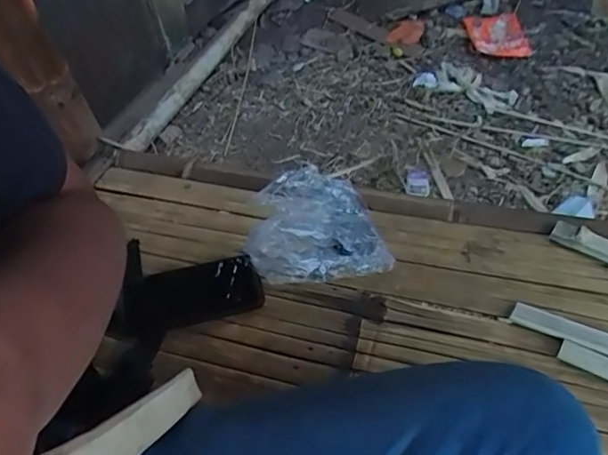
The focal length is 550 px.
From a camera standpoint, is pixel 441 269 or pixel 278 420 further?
pixel 441 269

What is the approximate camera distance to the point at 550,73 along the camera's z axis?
2.061 metres

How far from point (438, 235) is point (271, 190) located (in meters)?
0.219

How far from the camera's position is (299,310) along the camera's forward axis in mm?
627

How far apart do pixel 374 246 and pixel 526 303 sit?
0.178m

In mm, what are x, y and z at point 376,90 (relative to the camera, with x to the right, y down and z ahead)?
(271, -511, 2041)

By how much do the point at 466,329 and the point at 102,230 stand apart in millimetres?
419

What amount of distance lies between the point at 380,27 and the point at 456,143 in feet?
2.279

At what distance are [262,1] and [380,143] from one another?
106.4 cm

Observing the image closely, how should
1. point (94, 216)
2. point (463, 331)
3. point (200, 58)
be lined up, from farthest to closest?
point (200, 58), point (463, 331), point (94, 216)

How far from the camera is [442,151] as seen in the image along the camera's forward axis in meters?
1.887

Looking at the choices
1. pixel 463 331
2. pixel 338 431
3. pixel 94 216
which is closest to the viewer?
pixel 94 216

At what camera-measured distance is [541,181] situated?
166.2 centimetres

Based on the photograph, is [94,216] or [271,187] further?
[271,187]

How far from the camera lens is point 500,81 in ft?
6.965

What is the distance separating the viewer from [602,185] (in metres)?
1.613

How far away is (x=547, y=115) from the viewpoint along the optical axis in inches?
73.90

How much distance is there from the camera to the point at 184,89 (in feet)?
6.858

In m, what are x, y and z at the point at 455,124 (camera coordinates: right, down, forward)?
(0.510, -0.347, 1.847)

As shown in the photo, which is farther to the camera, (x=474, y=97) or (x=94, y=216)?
(x=474, y=97)

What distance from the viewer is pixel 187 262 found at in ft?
2.269

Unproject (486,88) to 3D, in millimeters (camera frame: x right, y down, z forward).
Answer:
(659, -503, 1976)

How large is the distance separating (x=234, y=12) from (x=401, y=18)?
739mm
